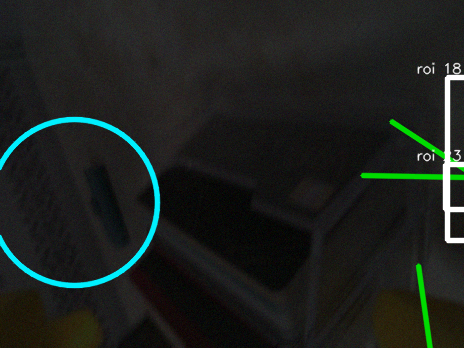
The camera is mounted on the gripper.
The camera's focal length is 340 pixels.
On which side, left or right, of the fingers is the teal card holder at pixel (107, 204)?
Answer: Left
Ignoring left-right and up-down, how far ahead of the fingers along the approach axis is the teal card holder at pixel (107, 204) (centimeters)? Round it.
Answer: 28cm
